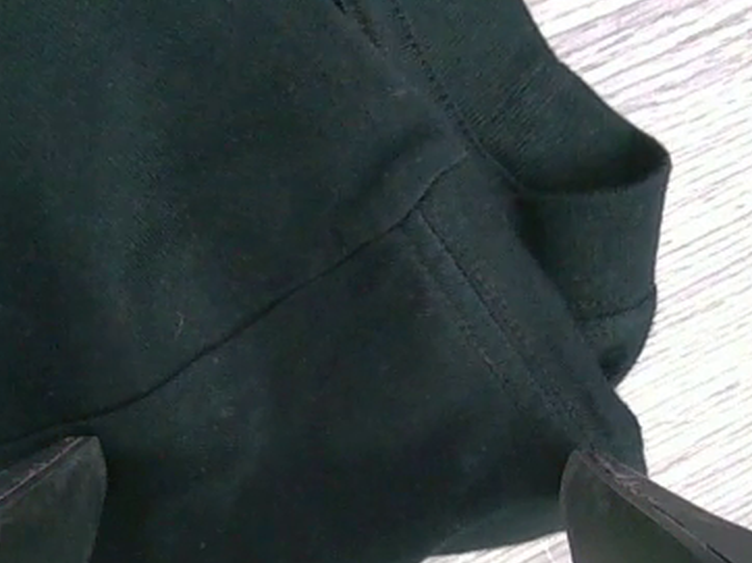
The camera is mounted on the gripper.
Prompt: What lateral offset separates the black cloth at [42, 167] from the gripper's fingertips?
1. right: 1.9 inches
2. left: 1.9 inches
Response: 2

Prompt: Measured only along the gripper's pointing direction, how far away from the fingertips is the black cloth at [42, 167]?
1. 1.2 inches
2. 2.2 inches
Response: 1

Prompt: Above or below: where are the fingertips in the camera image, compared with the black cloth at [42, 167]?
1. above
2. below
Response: 2

